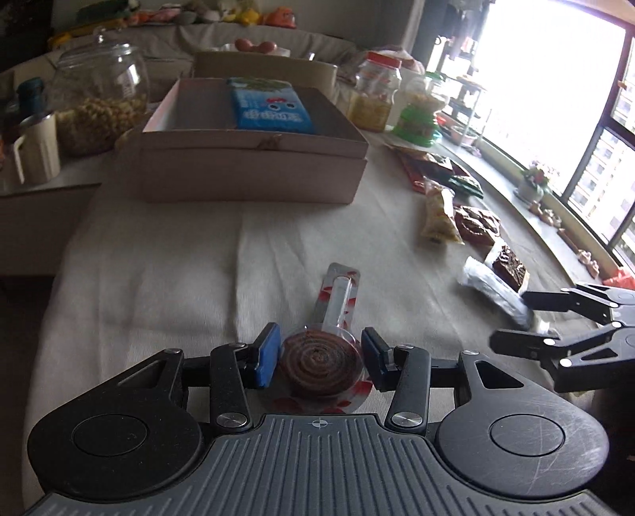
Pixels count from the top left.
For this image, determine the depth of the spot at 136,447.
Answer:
~4.5 centimeters
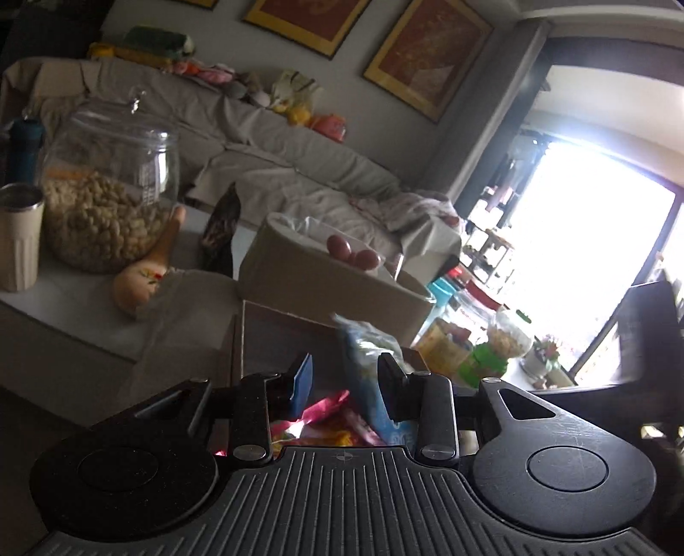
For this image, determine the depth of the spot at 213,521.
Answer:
~3.9 centimeters
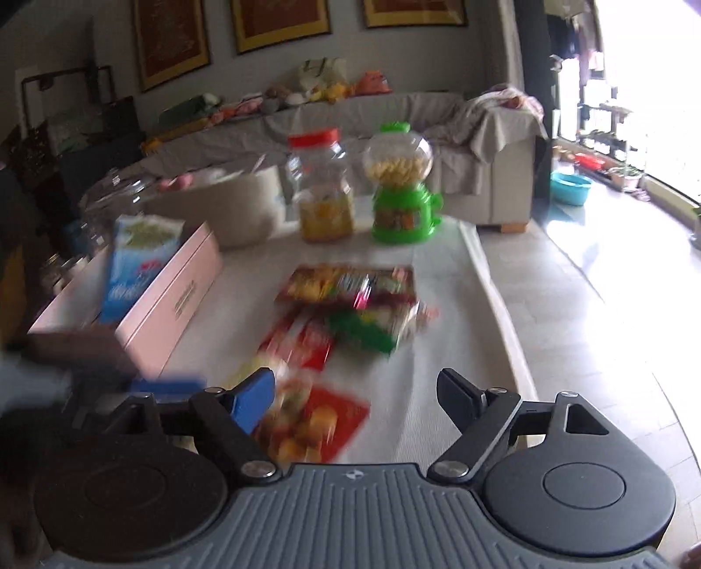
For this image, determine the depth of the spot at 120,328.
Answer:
~22.0 centimeters
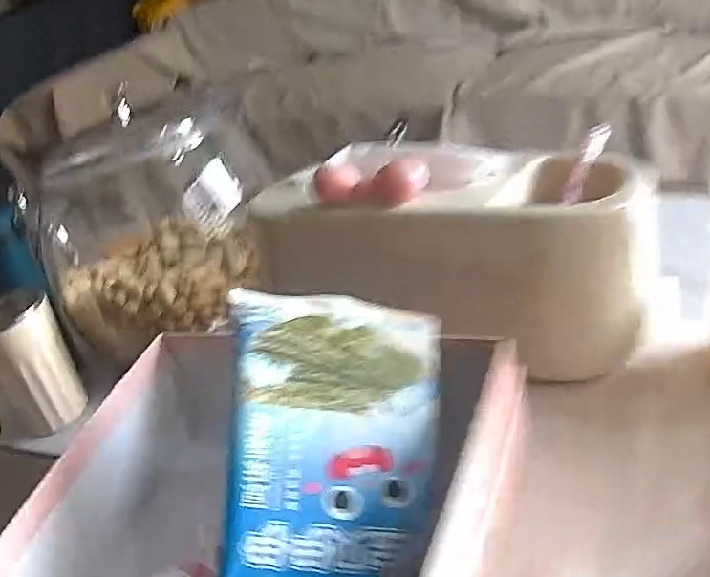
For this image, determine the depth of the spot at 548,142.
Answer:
~139.7 centimeters
